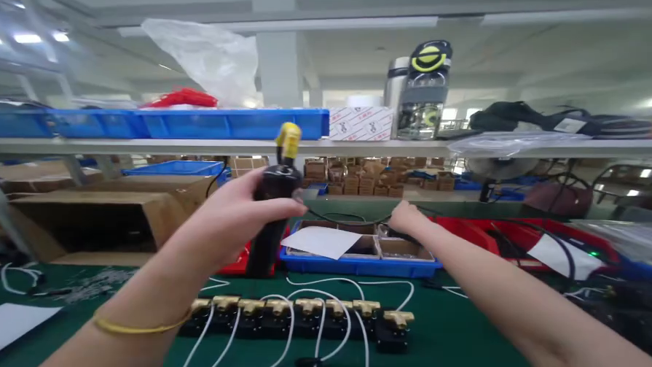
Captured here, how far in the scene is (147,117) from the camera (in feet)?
1.64

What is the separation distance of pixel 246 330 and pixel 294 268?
0.724 feet

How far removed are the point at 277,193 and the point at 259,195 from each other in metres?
0.02

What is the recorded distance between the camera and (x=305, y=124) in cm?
49.1

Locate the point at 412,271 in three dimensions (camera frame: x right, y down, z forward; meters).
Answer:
(0.230, 0.315, 0.591)

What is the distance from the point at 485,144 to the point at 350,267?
1.606 feet

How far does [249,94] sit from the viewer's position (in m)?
0.58

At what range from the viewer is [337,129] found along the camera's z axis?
471 mm

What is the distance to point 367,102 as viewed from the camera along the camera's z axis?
25.13 inches

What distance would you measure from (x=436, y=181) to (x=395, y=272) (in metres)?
3.90

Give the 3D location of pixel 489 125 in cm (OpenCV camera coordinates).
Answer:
(46.1, -21.3, 68.2)

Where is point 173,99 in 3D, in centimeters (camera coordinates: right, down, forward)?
(-31.8, -22.6, 48.7)

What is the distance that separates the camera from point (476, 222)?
0.72 metres

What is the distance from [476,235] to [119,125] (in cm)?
101.2

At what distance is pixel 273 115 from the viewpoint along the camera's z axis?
475mm

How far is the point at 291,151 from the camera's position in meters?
0.21

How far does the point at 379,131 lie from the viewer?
0.47m
